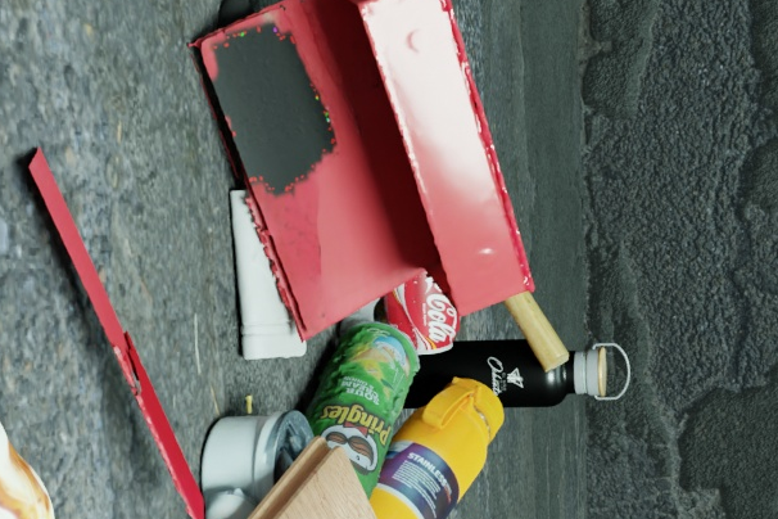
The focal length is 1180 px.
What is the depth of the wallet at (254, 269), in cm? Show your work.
Edges: (242, 190), (255, 360)
Physical span parallel to the image plane ≈ 11.6 cm
Span in the image = √((255 - 242)² + (360 - 190)²) = 170 px
Distance from the camera = focal length · physical span / span in the image = 1180 · 11.6 / 170 = 80.5 cm
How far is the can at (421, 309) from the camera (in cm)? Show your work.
Edges: (396, 287), (449, 349)
Physical span parallel to the image plane ≈ 7.0 cm
Span in the image = √((449 - 396)² + (349 - 287)²) = 82 px
Distance from the camera = focal length · physical span / span in the image = 1180 · 7.0 / 82 = 100.7 cm
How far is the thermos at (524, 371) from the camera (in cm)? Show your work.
Edges: (415, 373), (628, 373)
Physical span parallel to the image plane ≈ 19.0 cm
Span in the image = 628 - 415 = 213 px
Distance from the camera = focal length · physical span / span in the image = 1180 · 19.0 / 213 = 105.3 cm
